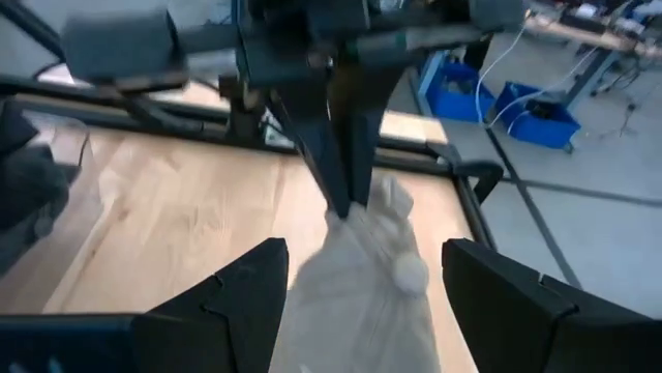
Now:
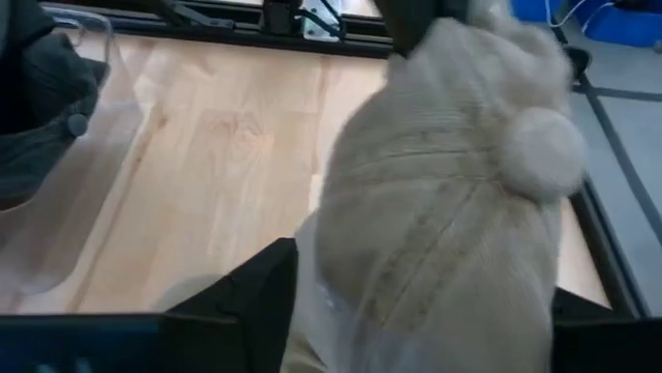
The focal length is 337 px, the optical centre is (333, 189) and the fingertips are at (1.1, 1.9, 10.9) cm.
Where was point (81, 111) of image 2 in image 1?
[49, 213]
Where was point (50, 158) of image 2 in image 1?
[10, 259]
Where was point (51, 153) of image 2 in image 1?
[12, 256]
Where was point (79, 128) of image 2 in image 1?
[44, 231]
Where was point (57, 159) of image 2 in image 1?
[16, 259]
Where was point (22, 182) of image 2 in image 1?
out of view
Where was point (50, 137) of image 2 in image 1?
[15, 240]
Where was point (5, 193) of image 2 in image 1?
out of view
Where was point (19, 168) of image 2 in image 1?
out of view
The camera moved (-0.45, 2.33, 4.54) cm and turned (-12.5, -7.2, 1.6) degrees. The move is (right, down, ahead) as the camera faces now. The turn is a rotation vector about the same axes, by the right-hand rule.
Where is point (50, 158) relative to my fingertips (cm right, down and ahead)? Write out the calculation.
Same point in image 1: (10, 259)
Lens distortion: small
Without the rotation = (10, 259) rotated by (12.5, 7.2, -1.6) degrees = (89, 189)
Disparity in x = 89 - 50 = 39 px
Pixels from centre = 89 - 333 = -244 px
Depth = (focal length * move right - pixels from centre * move ahead) / disparity = (337 * (-0.45) - (-244) * 4.54) / 39 = (-151.65 - (-1107.76)) / 39 = 956.11 / 39 = 24.5 cm
Right of the camera: about -20.9 cm
Down from the camera: about -2.4 cm
From the fingertips = (right, down, depth) - fingertips = (-20.9, -2.4, 24.5) - (1.1, 1.9, 10.9) = (-22.0, -4.3, 13.6) cm
Would closing now pinch that exact spot? no
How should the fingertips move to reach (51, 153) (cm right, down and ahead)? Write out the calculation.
Same point in image 1: (12, 256)
Lens distortion: small
Without the rotation = (12, 256) rotated by (12.5, 7.2, -1.6) degrees = (90, 186)
Disparity in x = 90 - 51 = 39 px
Pixels from centre = 90 - 333 = -243 px
Depth = (focal length * move right - pixels from centre * move ahead) / disparity = (337 * (-0.45) - (-243) * 4.54) / 39 = (-151.65 - (-1103.22)) / 39 = 951.57 / 39 = 24.4 cm
Right of the camera: about -20.8 cm
Down from the camera: about -2.6 cm
From the fingertips = (right, down, depth) - fingertips = (-20.8, -2.6, 24.4) - (1.1, 1.9, 10.9) = (-21.9, -4.5, 13.5) cm
Would closing now pinch that exact spot? no
